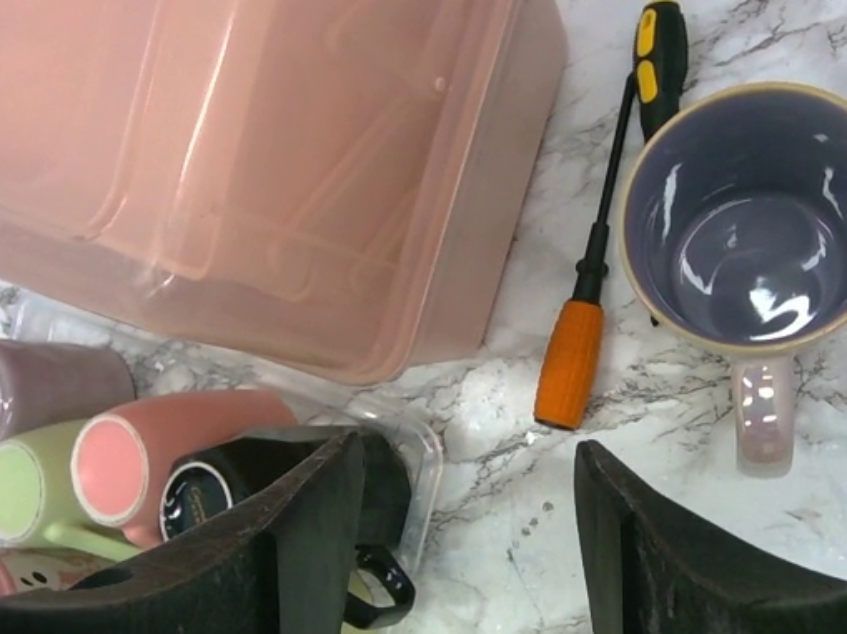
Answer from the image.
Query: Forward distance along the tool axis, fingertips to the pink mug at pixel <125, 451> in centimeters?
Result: 9.7 centimeters.
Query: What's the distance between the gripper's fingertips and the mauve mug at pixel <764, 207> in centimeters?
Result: 22.0 centimeters.
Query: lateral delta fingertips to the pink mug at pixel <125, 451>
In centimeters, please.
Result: Left 17.6 centimeters.
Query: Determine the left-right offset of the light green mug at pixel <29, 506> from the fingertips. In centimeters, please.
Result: Left 24.5 centimeters.
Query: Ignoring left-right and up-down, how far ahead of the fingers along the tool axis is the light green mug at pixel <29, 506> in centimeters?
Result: 9.0 centimeters.
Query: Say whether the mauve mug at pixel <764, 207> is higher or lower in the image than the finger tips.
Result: Higher.
